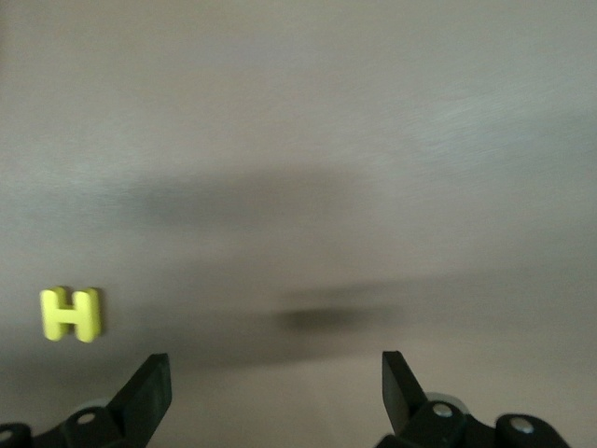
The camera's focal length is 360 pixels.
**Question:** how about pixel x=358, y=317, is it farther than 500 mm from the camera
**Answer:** no

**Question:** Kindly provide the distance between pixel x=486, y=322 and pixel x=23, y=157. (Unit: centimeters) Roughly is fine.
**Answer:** 29 cm

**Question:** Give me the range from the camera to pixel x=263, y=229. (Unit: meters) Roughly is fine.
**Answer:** 0.21 m

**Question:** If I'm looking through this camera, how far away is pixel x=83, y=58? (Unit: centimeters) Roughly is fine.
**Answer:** 20 cm

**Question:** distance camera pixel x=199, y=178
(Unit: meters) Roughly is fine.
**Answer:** 0.20 m

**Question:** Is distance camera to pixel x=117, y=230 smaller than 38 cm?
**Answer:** yes

